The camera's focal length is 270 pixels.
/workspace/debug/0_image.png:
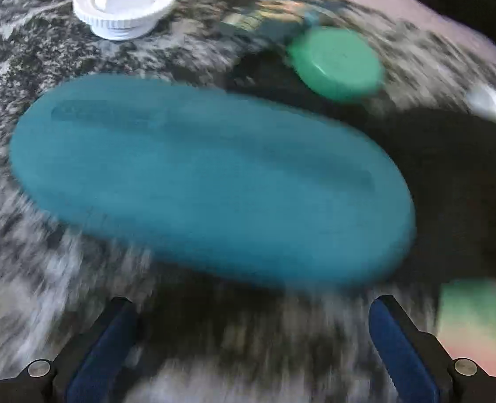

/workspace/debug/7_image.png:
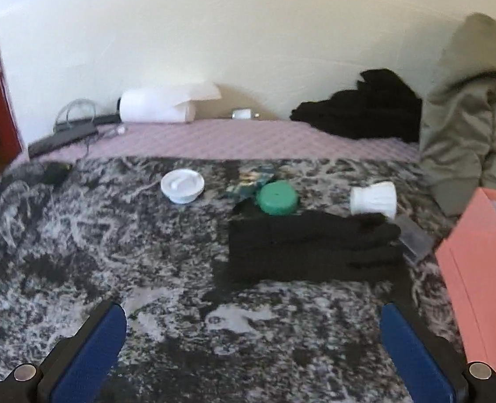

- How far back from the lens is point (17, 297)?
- Somewhere near 11.6 inches.
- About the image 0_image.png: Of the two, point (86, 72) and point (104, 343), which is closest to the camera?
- The closer one is point (104, 343).
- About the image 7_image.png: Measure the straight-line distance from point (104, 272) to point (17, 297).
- Best guess: 5.9 inches.
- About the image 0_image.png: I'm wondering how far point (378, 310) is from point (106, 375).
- I get 3.9 inches.
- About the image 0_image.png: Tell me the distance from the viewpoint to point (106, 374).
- Approximately 2.7 inches.
